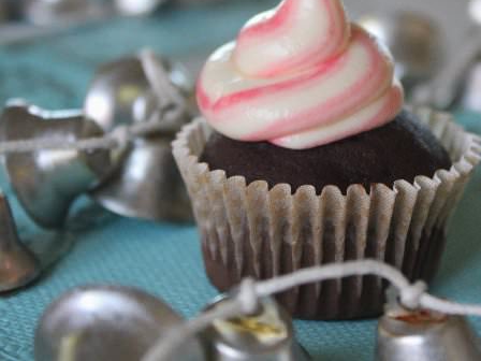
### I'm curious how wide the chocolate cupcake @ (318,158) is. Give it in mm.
52

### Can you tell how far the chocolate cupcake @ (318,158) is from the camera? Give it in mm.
287

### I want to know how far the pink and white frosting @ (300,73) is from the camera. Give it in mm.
288

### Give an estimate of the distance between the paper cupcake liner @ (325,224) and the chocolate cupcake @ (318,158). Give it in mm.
11

